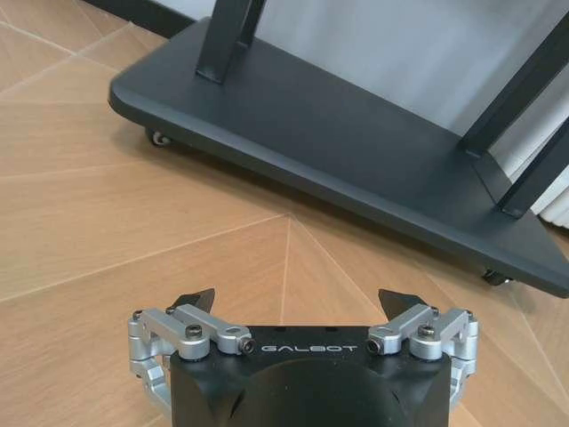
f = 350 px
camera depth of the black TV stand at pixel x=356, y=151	0.523 metres
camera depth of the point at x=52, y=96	0.463 metres
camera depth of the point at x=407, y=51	0.746 metres
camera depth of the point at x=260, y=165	0.421 metres
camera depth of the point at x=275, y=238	0.445 metres
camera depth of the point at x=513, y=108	0.670 metres
